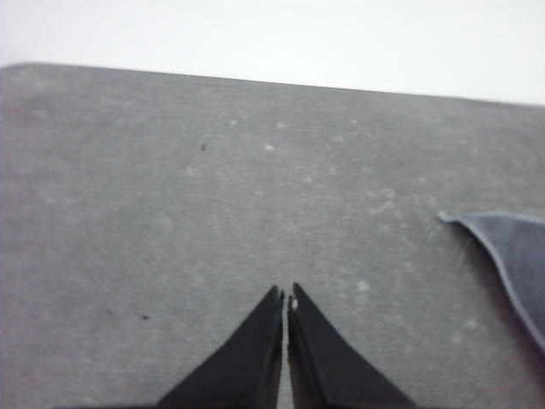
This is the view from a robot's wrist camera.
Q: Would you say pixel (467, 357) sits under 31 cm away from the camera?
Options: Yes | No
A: Yes
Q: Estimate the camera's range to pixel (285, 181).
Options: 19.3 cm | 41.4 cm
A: 41.4 cm
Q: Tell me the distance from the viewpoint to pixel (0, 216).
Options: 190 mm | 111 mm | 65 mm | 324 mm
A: 324 mm
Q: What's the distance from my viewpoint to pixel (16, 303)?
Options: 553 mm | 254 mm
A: 254 mm
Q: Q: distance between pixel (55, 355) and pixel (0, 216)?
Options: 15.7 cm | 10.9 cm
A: 15.7 cm
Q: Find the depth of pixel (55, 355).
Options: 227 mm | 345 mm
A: 227 mm
